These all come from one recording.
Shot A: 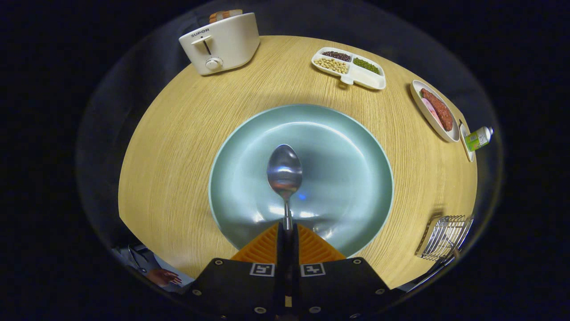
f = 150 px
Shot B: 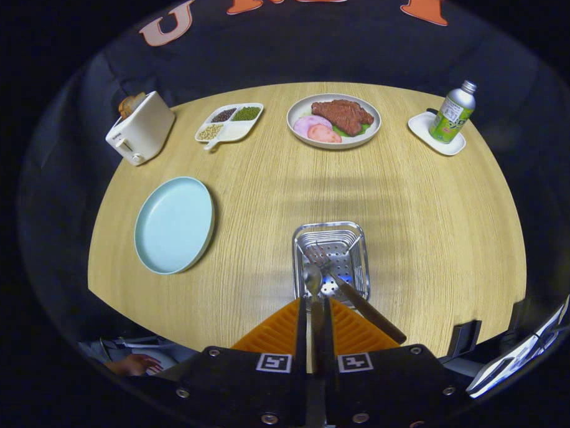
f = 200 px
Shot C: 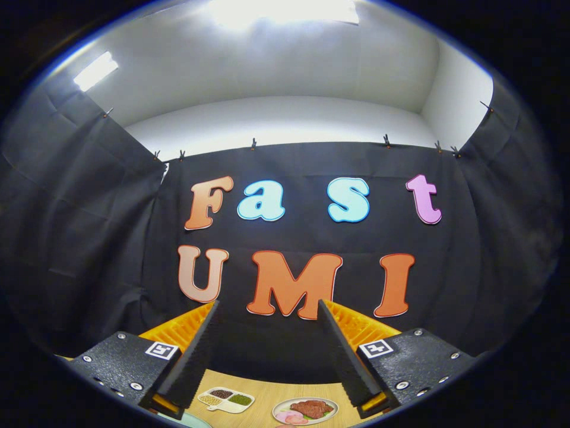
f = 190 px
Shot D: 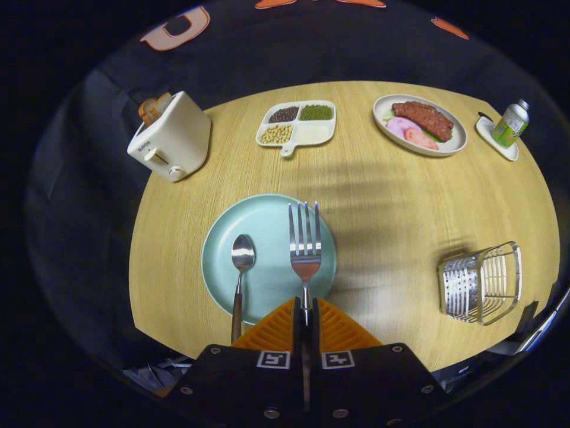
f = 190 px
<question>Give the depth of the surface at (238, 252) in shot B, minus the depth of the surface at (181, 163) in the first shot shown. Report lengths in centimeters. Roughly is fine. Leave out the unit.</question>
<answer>15</answer>
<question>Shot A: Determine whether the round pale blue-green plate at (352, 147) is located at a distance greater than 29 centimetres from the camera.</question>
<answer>No</answer>
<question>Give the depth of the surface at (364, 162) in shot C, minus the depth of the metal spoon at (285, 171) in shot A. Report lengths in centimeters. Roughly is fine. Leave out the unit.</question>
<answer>60</answer>
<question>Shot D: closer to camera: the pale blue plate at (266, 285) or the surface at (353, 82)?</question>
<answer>pale blue plate at (266, 285)</answer>
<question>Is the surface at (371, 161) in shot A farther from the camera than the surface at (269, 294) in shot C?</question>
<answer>No</answer>
